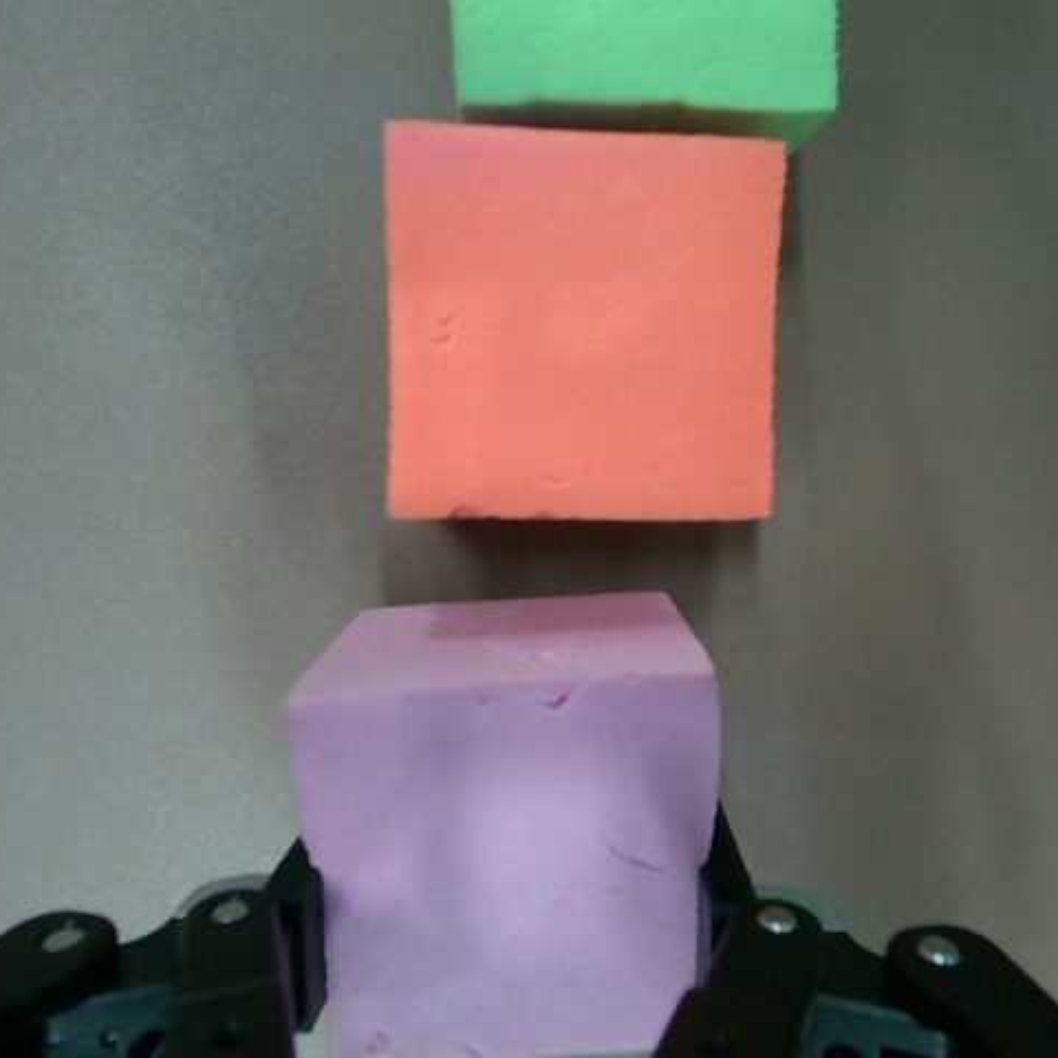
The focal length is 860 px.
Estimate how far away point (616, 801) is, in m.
0.123
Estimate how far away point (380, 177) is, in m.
0.175
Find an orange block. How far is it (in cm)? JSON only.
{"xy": [583, 320], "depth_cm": 13.0}
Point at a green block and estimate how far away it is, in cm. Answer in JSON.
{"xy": [642, 54], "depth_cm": 12.7}
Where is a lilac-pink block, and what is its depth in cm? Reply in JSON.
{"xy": [508, 838], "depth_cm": 12.2}
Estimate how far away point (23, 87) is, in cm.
16.3
